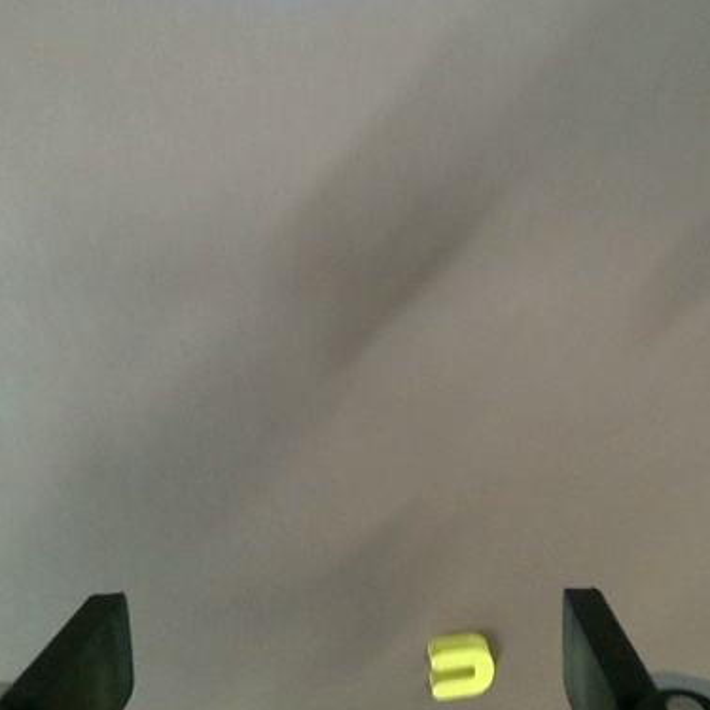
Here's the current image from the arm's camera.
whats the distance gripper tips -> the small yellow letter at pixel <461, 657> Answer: About 12.9 cm.
